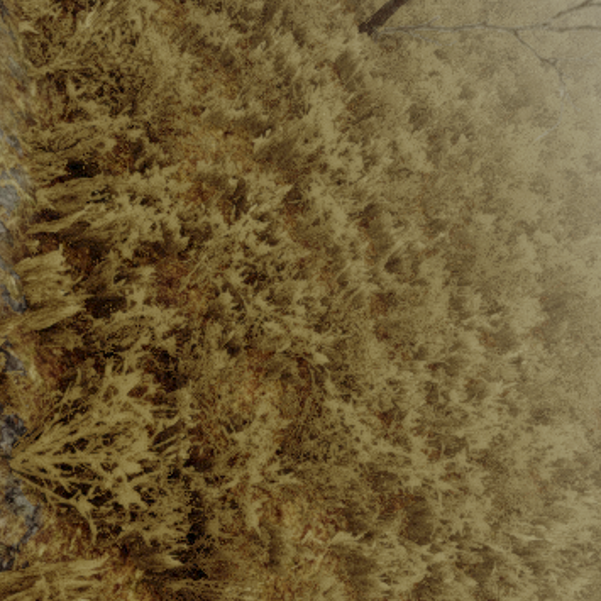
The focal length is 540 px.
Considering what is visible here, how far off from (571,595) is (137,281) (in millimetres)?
4247

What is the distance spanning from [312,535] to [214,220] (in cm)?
220

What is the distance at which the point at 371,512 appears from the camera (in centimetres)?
393

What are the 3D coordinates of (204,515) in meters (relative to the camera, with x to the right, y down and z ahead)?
(-0.57, 1.22, 3.20)

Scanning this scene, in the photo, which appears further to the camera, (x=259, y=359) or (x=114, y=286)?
(x=259, y=359)

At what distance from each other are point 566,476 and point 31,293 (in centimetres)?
534

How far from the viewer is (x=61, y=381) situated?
291 cm

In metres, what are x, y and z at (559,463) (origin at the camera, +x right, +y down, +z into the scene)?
(2.44, 1.51, 5.45)

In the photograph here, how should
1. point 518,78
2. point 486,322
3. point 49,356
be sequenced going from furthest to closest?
point 518,78 → point 486,322 → point 49,356

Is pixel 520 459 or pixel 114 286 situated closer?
pixel 114 286

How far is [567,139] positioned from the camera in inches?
293

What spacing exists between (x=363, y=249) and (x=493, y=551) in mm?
2594

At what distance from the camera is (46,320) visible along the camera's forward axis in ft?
8.88

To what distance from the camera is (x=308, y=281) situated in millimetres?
3741

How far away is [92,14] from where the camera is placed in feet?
10.4

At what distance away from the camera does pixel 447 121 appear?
19.5ft

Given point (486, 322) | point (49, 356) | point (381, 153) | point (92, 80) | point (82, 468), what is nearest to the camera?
point (82, 468)

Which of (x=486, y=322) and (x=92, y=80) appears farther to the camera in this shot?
(x=486, y=322)

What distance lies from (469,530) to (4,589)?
331 centimetres

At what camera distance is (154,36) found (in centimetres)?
331

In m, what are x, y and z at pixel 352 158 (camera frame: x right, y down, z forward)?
(0.43, -1.22, 4.54)

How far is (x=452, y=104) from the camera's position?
6.18 metres

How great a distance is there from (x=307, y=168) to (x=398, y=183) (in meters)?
0.82
